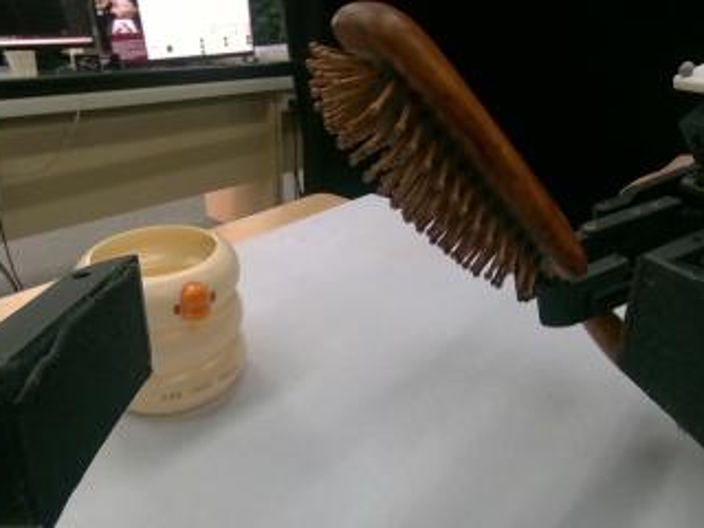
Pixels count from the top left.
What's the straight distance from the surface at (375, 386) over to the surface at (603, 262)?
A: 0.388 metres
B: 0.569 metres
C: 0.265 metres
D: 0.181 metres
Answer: D
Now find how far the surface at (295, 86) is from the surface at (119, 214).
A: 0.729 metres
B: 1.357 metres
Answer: A
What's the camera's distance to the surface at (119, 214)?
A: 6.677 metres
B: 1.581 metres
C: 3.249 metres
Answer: B
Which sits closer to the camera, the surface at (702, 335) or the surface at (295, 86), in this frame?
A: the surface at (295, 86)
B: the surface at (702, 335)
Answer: B
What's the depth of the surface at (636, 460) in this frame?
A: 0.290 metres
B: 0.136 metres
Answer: A
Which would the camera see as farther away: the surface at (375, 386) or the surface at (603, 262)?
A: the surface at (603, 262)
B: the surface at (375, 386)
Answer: B
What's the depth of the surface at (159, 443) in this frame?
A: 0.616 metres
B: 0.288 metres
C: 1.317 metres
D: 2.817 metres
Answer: B
